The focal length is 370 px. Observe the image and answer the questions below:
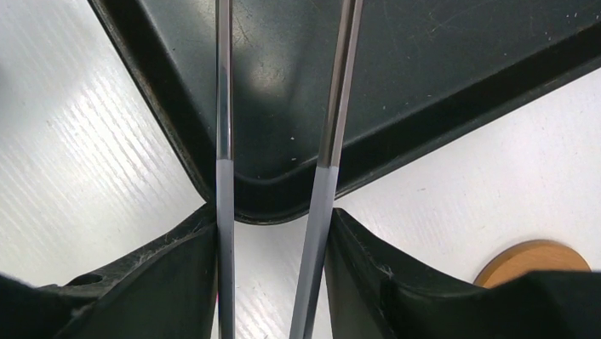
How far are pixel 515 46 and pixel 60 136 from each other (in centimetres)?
24.3

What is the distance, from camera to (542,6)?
0.20 m

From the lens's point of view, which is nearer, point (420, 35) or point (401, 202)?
point (420, 35)

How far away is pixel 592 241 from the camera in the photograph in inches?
10.06

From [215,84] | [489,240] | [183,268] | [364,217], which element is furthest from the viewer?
[489,240]

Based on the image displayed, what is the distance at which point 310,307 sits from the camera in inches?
5.18

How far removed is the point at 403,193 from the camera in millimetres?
218

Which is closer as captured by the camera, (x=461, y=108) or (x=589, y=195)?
(x=461, y=108)

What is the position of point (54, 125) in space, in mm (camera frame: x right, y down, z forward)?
(-120, -22, 170)

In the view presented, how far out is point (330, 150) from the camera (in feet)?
0.43

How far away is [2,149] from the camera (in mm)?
168

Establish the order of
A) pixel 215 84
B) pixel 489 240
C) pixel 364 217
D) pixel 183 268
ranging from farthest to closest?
pixel 489 240, pixel 364 217, pixel 215 84, pixel 183 268

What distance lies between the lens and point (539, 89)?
191 mm

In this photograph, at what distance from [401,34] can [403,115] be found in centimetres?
4.3

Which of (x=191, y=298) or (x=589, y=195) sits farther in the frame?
(x=589, y=195)

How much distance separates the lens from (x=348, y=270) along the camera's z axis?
0.10 metres

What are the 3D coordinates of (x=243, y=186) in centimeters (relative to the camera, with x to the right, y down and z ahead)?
(-3.0, 0.9, 19.2)

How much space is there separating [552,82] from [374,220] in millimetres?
116

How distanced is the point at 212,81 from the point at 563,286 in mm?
168

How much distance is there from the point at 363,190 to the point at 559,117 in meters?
0.13

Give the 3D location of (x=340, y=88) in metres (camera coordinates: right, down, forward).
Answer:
(0.015, -0.032, 0.145)

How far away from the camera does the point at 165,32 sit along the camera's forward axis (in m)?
0.17

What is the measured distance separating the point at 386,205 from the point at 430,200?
0.03 metres
